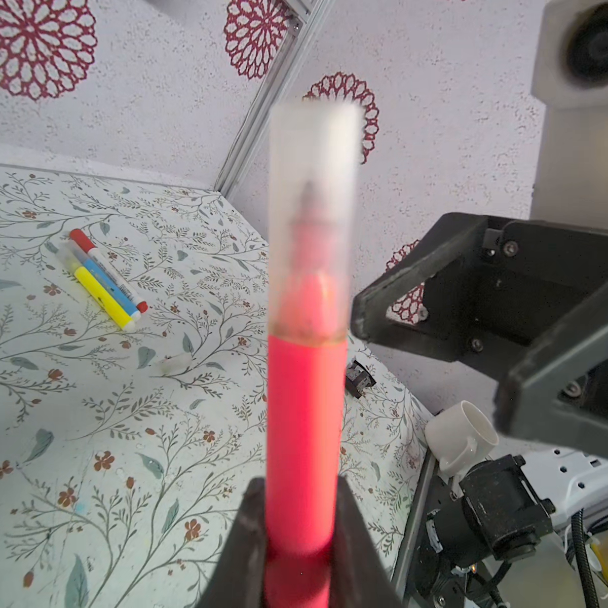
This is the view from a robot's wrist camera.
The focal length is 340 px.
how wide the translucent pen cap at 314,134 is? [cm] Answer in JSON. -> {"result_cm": 1.4}
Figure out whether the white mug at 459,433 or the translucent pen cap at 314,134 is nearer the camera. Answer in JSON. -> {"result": "translucent pen cap"}
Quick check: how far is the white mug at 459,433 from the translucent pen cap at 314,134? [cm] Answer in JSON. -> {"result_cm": 61.2}
